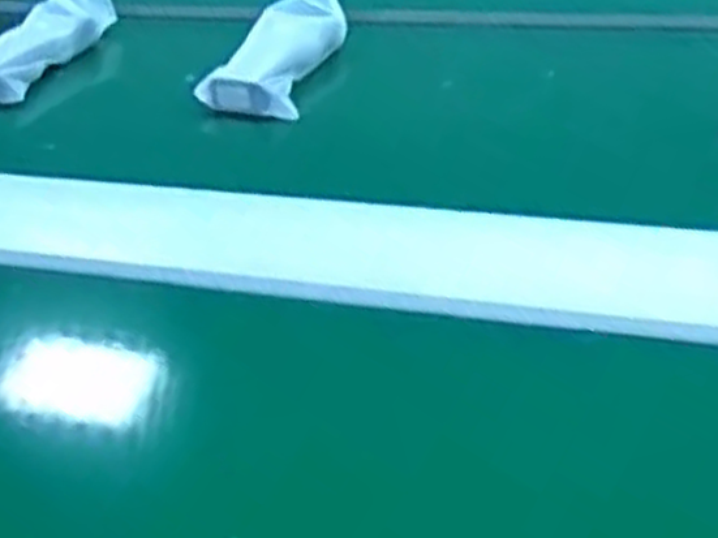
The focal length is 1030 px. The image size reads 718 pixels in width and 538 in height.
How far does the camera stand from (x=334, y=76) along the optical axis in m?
1.012

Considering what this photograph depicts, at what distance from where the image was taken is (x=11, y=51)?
3.345ft

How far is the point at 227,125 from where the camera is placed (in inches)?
38.79

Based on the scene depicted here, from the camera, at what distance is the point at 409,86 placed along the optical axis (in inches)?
39.22

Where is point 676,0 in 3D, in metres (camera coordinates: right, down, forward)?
(0.375, -0.320, 1.282)

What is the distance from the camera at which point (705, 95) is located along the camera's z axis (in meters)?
0.973

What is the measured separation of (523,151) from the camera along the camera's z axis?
1022 mm

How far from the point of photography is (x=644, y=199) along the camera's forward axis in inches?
40.50

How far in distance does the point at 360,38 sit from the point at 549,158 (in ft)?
0.714

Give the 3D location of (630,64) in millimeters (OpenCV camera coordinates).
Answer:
(244, -186, 974)

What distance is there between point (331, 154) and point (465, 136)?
0.426 feet

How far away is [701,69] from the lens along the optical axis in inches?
38.02

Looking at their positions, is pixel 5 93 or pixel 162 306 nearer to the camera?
pixel 5 93

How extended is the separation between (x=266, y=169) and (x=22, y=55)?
0.278 metres

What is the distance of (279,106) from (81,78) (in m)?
0.270

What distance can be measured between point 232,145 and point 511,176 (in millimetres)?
275

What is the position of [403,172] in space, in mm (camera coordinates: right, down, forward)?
(43, -95, 1030)

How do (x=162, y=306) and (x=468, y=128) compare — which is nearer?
(x=468, y=128)

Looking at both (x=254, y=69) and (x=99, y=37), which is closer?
(x=254, y=69)

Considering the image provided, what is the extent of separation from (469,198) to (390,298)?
338 millimetres

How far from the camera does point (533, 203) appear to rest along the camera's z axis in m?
1.046
